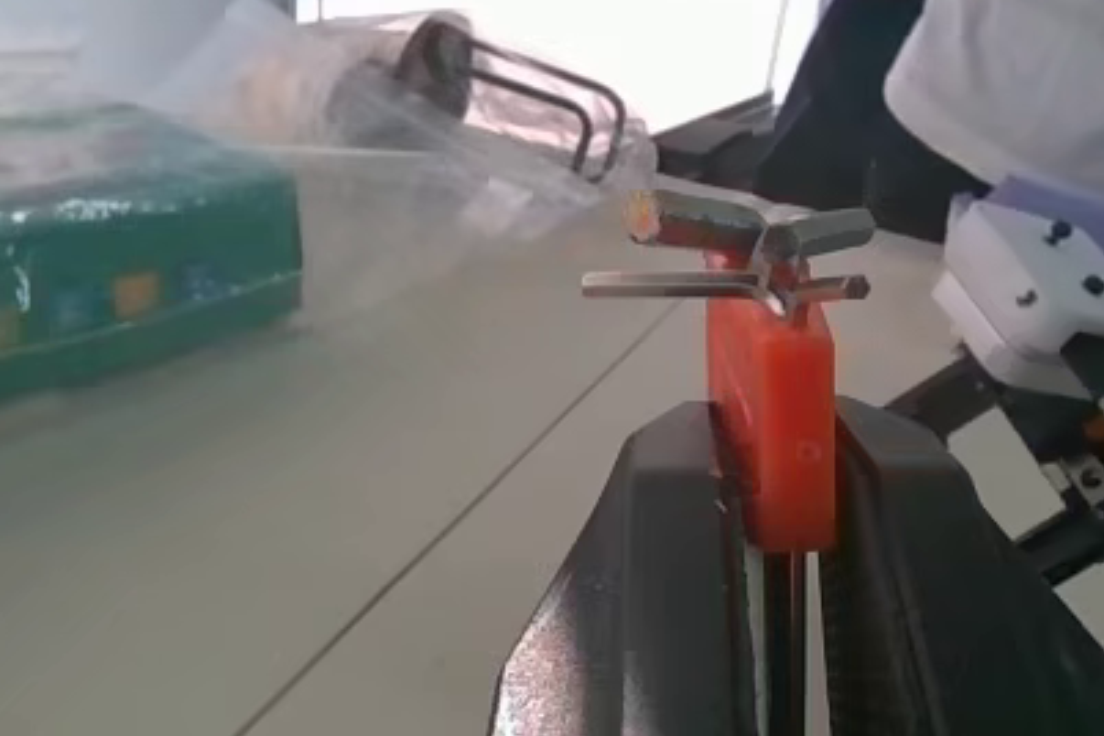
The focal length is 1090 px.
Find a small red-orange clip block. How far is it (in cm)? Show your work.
Position in the image: (770, 369)
Endpoints: (769, 313), (774, 549)
Size in pixels = sqrt((774 - 769)^2 + (549 - 313)^2) = 236 px
Physical size ≈ 1.8 cm
Depth = focal length * physical size / size in pixels = 1090 * 1.8 / 236 = 8.3 cm
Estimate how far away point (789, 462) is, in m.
0.082
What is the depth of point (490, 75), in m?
0.661
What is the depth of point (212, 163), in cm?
46.8
